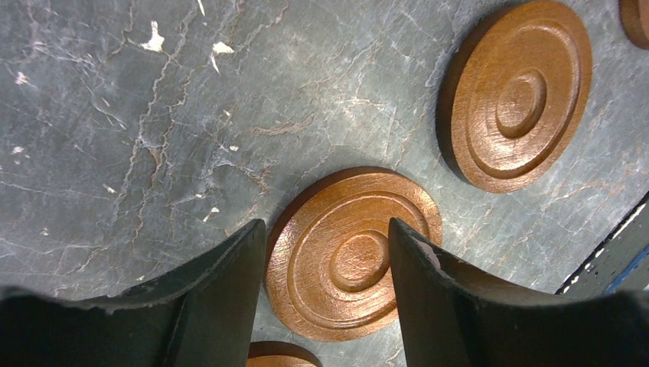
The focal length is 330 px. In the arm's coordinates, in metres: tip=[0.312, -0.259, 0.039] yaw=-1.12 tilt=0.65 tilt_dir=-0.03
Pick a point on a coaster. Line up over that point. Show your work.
Coaster: at (330, 290)
Spot straight below the gripper: (313, 211)
Offset right in the image ~ 0.011 m
Offset up in the image ~ -0.052 m
Image right, in the arm's axes = (cos(yaw), sin(yaw)) = (cos(-1.12), sin(-1.12)) = (0.436, -0.900)
Image up, in the arm's axes = (-sin(yaw), cos(yaw)) = (0.900, 0.436)
Move = offset right * image right + offset up * image up = 0.011 * (0.436, -0.900) + (-0.052) * (0.900, 0.436) = (-0.042, -0.033) m
Target = tip + move = (0.312, -0.259) + (-0.042, -0.033) = (0.270, -0.292) m
Distance to move = sqrt((-0.042)**2 + (-0.033)**2) = 0.053 m
Lined up already (within 0.02 m)? 0.053 >= 0.02, so no
